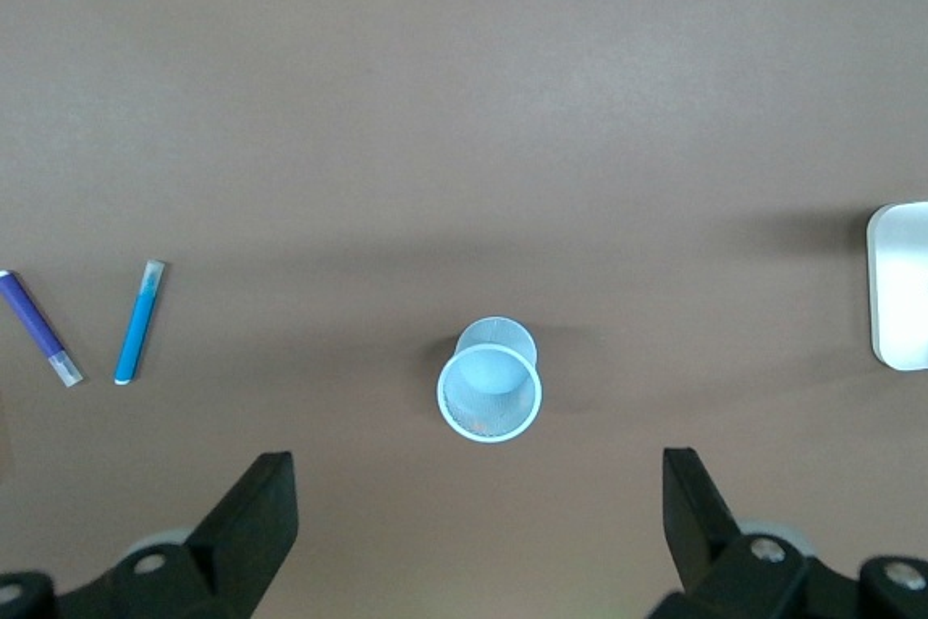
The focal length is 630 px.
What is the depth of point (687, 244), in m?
0.617
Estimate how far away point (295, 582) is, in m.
0.669
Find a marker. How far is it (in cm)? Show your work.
Position in the image: (152, 272)
Opposite edges: (121, 383), (157, 260)
Size in pixels = √((157 - 121)² + (383 - 260)²) = 128 px
Actual size ≈ 13.1 cm
Depth = focal length · actual size / size in pixels = 630 · 13.1 / 128 = 64.5 cm
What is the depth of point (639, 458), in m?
0.648
